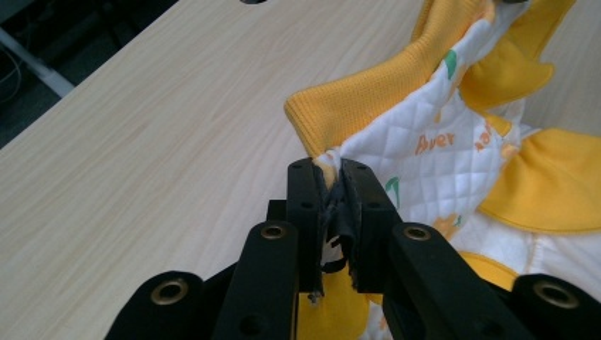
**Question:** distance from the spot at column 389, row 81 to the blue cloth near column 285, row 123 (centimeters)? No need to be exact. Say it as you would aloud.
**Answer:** can't see any blue cloth

**Question:** is the spot at column 133, row 184 behind the spot at column 218, row 53 depth-wise
**Answer:** no

